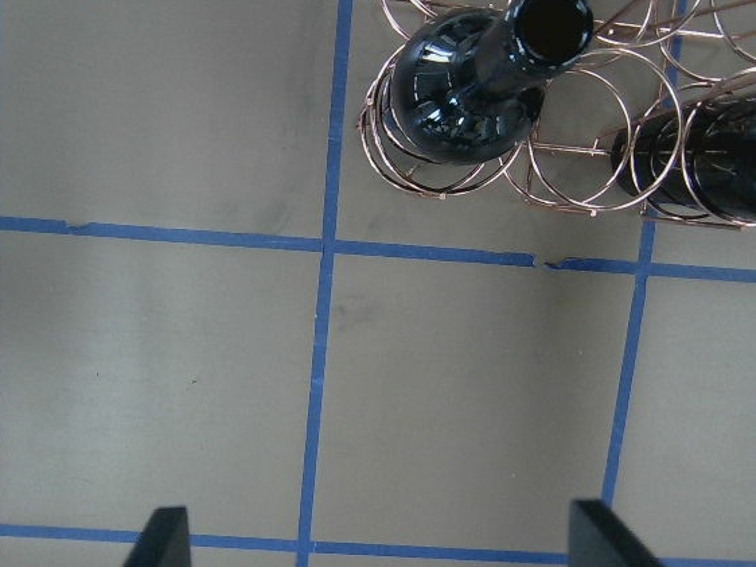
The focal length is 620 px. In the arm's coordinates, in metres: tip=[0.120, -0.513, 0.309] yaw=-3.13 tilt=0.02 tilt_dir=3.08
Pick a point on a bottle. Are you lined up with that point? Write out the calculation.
Bottle: at (470, 77)
Where the gripper would land: (336, 326)
Offset right in the image ≈ 0.050 m
Offset up in the image ≈ 0.133 m
Image right, in the arm's axes = (cos(yaw), sin(yaw)) = (cos(-3.13), sin(-3.13)) = (-1.000, -0.012)
Image up, in the arm's axes = (-sin(yaw), cos(yaw)) = (0.012, -1.000)
Move = offset right × image right + offset up × image up = 0.050 × (-1.000, -0.012) + 0.133 × (0.012, -1.000) = (-0.048, -0.134) m
New position = tip + move = (0.120, -0.513) + (-0.048, -0.134) = (0.072, -0.647) m
Distance to move = √((-0.048)² + (-0.134)²) = 0.142 m
Lined up (within 0.02 m)? 0.142 ≥ 0.02, so no
